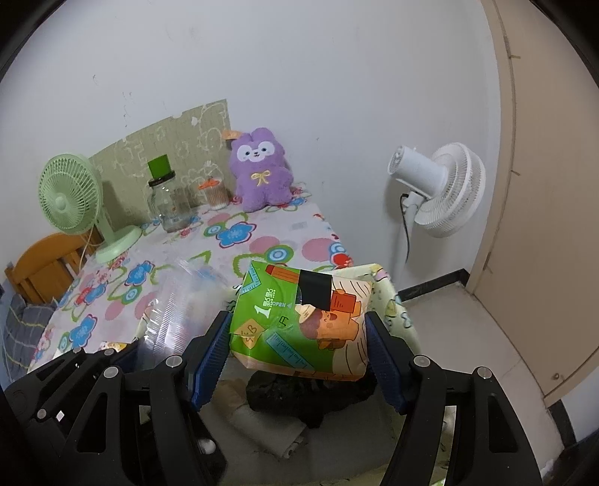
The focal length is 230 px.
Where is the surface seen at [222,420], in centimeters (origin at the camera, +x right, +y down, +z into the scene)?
(-6.8, 14.7, 16.0)

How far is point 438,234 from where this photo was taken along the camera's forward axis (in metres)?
0.549

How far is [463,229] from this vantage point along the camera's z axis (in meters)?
0.887

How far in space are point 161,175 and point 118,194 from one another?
268 millimetres

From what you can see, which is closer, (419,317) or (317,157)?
(317,157)

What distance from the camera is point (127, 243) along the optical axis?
50.0 cm

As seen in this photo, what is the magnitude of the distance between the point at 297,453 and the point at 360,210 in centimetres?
71.6

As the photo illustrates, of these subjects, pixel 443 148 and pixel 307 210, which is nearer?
pixel 307 210

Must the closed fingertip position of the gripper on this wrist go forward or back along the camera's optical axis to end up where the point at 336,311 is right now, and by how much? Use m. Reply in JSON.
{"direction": "back", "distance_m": 0.021}

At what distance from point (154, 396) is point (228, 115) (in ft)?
2.073

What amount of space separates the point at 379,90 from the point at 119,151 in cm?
78.9

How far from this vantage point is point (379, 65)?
472mm

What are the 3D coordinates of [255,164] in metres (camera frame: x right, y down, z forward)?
(-0.097, -0.210, 0.491)

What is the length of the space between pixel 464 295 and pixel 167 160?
4.774 ft

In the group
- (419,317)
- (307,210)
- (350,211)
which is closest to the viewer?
(307,210)

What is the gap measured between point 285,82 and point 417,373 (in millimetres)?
654

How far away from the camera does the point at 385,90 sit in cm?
52.1

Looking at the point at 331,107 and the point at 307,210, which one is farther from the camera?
the point at 331,107

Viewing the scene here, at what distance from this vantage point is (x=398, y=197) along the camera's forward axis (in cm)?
73.9

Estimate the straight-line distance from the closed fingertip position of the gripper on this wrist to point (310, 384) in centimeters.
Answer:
6.1

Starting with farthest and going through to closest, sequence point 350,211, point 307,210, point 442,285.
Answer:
1. point 442,285
2. point 350,211
3. point 307,210

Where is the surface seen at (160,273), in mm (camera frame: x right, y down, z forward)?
(-256, 32, 375)

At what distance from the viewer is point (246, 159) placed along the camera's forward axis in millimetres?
495

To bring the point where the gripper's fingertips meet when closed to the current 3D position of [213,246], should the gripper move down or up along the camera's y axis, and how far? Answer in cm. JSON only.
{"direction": "up", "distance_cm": 5.4}

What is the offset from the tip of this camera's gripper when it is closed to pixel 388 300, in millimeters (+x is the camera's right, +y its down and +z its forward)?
(59, -8, 12)

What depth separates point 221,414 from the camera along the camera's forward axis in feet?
0.533

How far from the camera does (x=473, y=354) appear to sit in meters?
0.775
